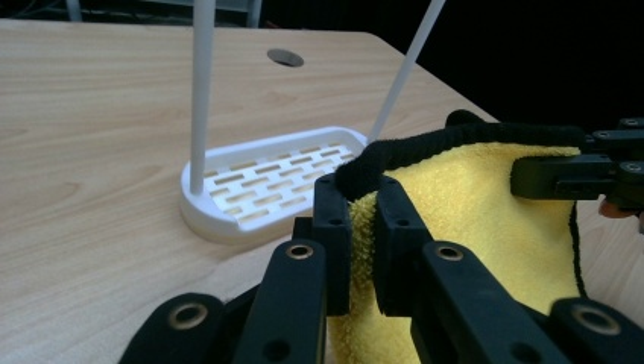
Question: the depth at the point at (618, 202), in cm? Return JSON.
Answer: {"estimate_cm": 16.1}

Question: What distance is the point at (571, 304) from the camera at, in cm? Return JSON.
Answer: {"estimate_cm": 5.6}

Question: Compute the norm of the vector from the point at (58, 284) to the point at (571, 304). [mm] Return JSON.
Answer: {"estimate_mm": 209}

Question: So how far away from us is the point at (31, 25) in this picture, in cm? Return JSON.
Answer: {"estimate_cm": 31.9}

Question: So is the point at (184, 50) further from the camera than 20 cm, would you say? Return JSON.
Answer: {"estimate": true}

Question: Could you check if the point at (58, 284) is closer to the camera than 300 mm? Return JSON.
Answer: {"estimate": true}

